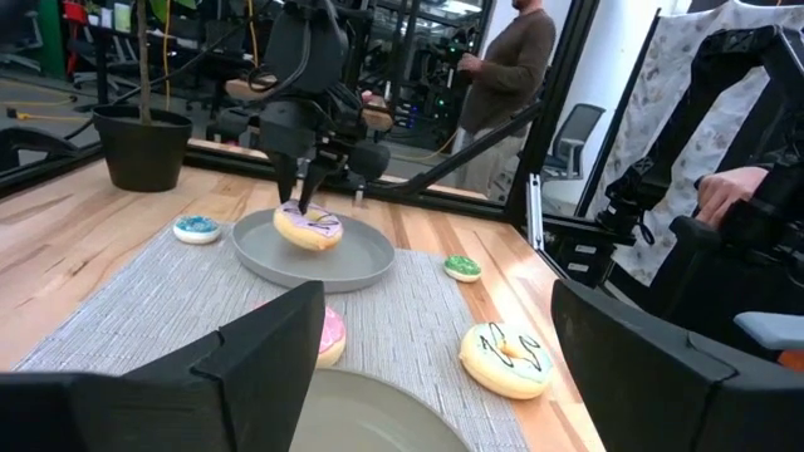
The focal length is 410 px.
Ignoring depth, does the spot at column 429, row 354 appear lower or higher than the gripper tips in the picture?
The spot at column 429, row 354 is lower in the picture.
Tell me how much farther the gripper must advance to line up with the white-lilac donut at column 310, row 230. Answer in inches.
I'd say 13.0 in.
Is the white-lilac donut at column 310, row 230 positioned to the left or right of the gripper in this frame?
Left.
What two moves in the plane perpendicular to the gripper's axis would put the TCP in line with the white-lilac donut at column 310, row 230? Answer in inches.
The gripper should go 4.6 in left and 3.9 in down.
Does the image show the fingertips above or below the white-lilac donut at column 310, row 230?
In the image, the fingertips are below the white-lilac donut at column 310, row 230.
